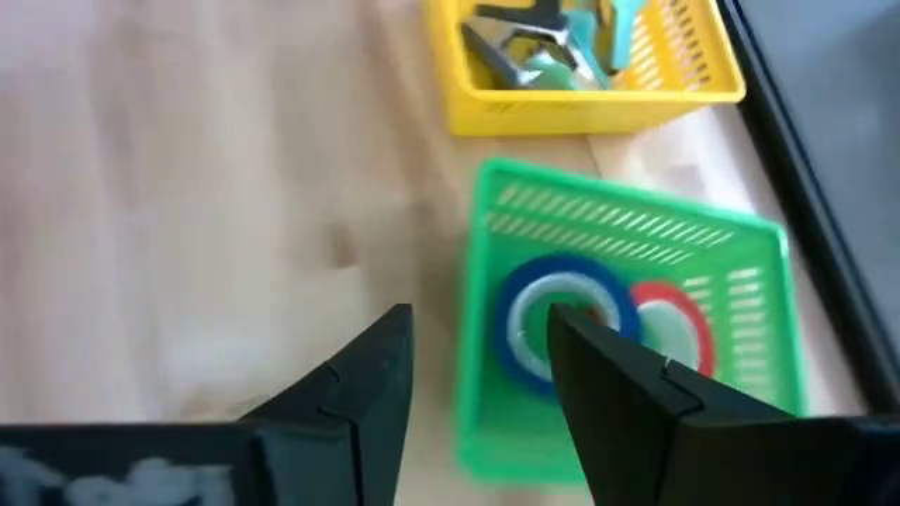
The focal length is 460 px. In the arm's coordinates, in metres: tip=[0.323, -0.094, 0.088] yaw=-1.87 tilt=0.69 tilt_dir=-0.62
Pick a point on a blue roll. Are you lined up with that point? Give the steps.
Blue roll: pixel (515, 321)
Where the gripper would land if it went straight down: (413, 358)
Offset right in the image ~ 0.038 m
Offset up in the image ~ 0.014 m
Image right, in the arm's axes = (cos(yaw), sin(yaw)) = (cos(-1.87), sin(-1.87)) = (-0.295, -0.956)
Image up, in the arm's axes = (-sin(yaw), cos(yaw)) = (0.956, -0.295)
Move = offset right * image right + offset up * image up = 0.038 * (-0.295, -0.956) + 0.014 * (0.956, -0.295) = (0.002, -0.040) m
Goal = tip + move = (0.323, -0.094) + (0.002, -0.040) = (0.325, -0.134) m
Distance to move = sqrt(0.002**2 + (-0.040)**2) = 0.040 m
Lined up (within 0.02 m)? 0.040 >= 0.02, so no
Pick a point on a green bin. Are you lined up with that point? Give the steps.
Green bin: pixel (633, 301)
Where the gripper would land if it went straight down: (413, 358)
Offset right in the image ~ 0.091 m
Offset up in the image ~ 0.024 m
Image right, in the arm's axes = (cos(yaw), sin(yaw)) = (cos(-1.87), sin(-1.87)) = (-0.295, -0.956)
Image up, in the arm's axes = (-sin(yaw), cos(yaw)) = (0.956, -0.295)
Move = offset right * image right + offset up * image up = 0.091 * (-0.295, -0.956) + 0.024 * (0.956, -0.295) = (-0.004, -0.094) m
Goal = tip + move = (0.323, -0.094) + (-0.004, -0.094) = (0.319, -0.188) m
Distance to move = sqrt((-0.004)**2 + (-0.094)**2) = 0.094 m
Lined up (within 0.02 m)? 0.094 >= 0.02, so no
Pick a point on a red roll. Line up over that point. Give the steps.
Red roll: pixel (675, 326)
Where the gripper would land if it went straight down: (413, 358)
Offset right in the image ~ 0.112 m
Offset up in the image ~ 0.014 m
Image right, in the arm's axes = (cos(yaw), sin(yaw)) = (cos(-1.87), sin(-1.87)) = (-0.295, -0.956)
Image up, in the arm's axes = (-sin(yaw), cos(yaw)) = (0.956, -0.295)
Move = offset right * image right + offset up * image up = 0.112 * (-0.295, -0.956) + 0.014 * (0.956, -0.295) = (-0.020, -0.111) m
Goal = tip + move = (0.323, -0.094) + (-0.020, -0.111) = (0.303, -0.205) m
Distance to move = sqrt((-0.020)**2 + (-0.111)**2) = 0.113 m
Lined up to begin with (within 0.02 m)? 0.113 >= 0.02, so no
